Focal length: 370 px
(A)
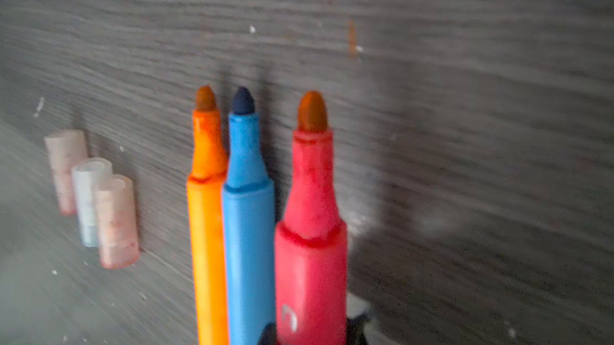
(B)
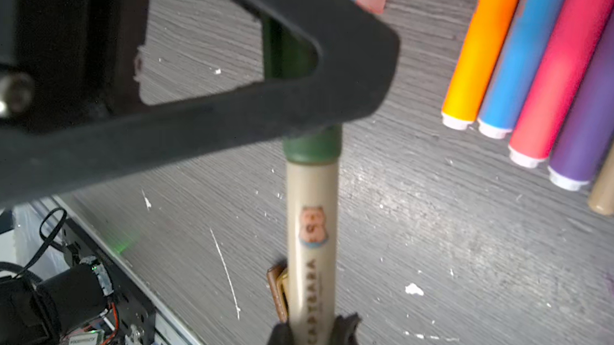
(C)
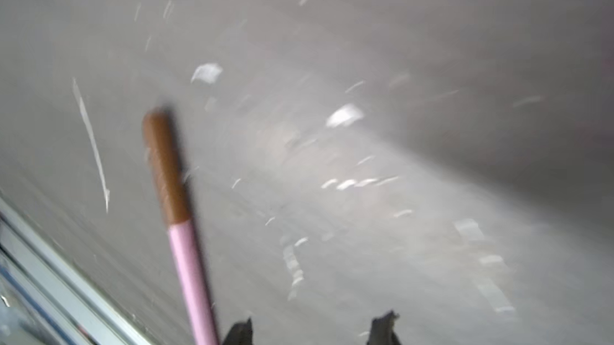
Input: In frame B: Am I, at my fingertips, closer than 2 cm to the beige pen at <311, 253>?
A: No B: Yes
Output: A
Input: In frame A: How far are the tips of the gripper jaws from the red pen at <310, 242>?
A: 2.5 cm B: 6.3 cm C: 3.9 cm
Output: C
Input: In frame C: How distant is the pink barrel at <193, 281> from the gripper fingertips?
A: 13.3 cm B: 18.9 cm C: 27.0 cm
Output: A
